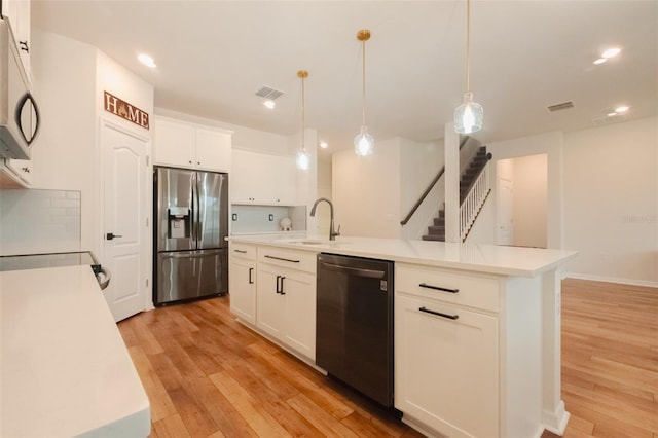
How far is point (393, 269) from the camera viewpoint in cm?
157

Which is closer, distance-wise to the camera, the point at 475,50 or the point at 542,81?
the point at 475,50

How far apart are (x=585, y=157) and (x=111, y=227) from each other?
7524mm

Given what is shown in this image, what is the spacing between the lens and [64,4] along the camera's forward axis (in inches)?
90.0

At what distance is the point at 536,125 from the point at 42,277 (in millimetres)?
6564

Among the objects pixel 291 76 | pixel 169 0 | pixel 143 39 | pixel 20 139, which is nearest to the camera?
pixel 20 139

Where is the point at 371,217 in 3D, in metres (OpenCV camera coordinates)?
(0.92, -0.03, 6.22)

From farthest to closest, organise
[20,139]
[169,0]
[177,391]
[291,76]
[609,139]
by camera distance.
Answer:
[609,139]
[291,76]
[169,0]
[177,391]
[20,139]

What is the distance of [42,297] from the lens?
818 millimetres

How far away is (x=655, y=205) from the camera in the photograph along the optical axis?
472cm

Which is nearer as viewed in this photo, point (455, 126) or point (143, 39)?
point (455, 126)

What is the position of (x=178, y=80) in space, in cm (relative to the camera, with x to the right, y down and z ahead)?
(-181, -166, 347)

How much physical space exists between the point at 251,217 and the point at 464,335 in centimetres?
436

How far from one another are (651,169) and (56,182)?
812 centimetres

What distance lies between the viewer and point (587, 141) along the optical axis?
5344mm

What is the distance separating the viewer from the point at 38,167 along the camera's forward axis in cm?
258

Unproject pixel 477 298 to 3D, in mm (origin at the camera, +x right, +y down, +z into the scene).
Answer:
(644, 346, 1253)

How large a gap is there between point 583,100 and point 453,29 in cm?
284

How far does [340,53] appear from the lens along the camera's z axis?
9.66 feet

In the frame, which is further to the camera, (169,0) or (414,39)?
(414,39)

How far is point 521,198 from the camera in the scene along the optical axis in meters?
7.73

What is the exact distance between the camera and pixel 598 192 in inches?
206

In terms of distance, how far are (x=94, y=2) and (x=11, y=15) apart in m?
1.27
